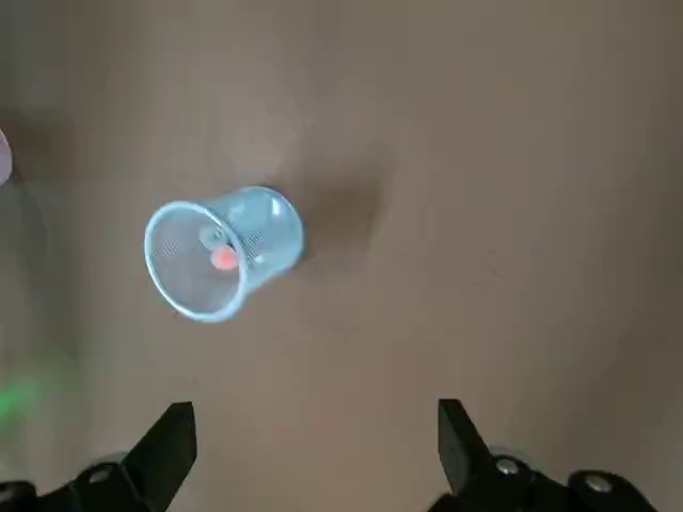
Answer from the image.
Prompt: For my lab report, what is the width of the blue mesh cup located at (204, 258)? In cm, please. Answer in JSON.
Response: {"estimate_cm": 7.7}

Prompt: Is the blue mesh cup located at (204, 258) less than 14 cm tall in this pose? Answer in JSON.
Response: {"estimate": true}

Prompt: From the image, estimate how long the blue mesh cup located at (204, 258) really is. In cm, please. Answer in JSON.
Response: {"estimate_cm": 12.5}

